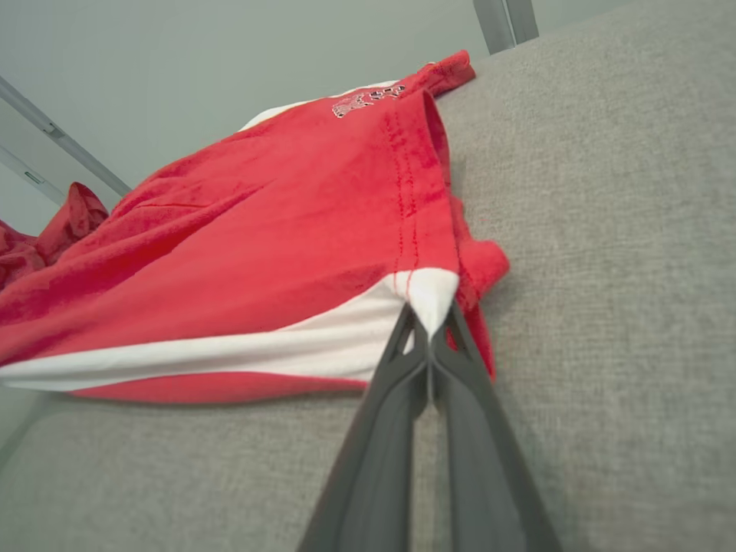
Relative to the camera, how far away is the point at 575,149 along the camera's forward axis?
0.456ft

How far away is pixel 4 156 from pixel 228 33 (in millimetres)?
631

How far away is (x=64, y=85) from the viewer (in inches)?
33.55

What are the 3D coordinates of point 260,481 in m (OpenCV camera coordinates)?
(-0.034, 0.065, 0.124)

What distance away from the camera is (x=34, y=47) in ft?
2.603

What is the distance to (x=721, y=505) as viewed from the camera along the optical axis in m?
0.063

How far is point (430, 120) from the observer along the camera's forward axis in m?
0.152

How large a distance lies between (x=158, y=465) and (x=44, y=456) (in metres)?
0.111

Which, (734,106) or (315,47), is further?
(315,47)

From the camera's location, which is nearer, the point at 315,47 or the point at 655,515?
the point at 655,515

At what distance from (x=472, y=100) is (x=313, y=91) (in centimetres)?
54.3

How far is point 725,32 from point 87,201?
635 mm

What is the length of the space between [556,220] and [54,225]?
573 mm

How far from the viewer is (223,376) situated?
14.7 cm

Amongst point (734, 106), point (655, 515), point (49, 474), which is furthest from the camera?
point (49, 474)

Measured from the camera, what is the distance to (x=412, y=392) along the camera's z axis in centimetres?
7.4

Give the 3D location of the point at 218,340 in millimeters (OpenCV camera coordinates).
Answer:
(-54, 24, 145)

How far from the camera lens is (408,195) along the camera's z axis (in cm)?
14.4

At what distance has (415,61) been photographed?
1.907 ft

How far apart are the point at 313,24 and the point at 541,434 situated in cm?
67.4

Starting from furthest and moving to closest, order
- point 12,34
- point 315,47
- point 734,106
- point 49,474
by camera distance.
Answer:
point 12,34
point 315,47
point 49,474
point 734,106

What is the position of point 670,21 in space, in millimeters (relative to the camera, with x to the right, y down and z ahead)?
(151, -129, 166)

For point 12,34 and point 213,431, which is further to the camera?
point 12,34
